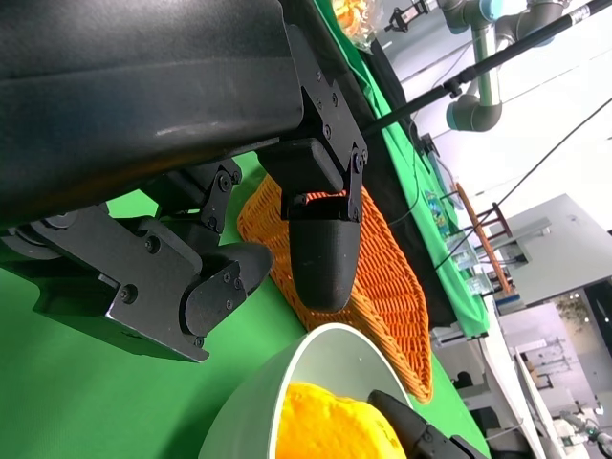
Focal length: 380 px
Q: which is deeper the spot at pixel x=376, y=218 or the spot at pixel x=468, y=359
A: spot at pixel x=468, y=359
Q: So is the basket at x=382, y=277 further from the camera than 40 inches, would you say?
A: No.
Q: the depth at the spot at pixel x=426, y=226 (inches)? Digits only.
A: 37.5
Q: 20 inches — is the spot at pixel x=529, y=442 closer than that to the camera?
A: No.
Q: Given the spot at pixel x=147, y=18 and the spot at pixel x=507, y=258, return the one farther from the camera.
A: spot at pixel x=507, y=258
Q: Estimate how far the spot at pixel x=529, y=442 lies from the basket at x=382, y=277 in the physical scene. Measure in inches. Digits only.
A: 47.1
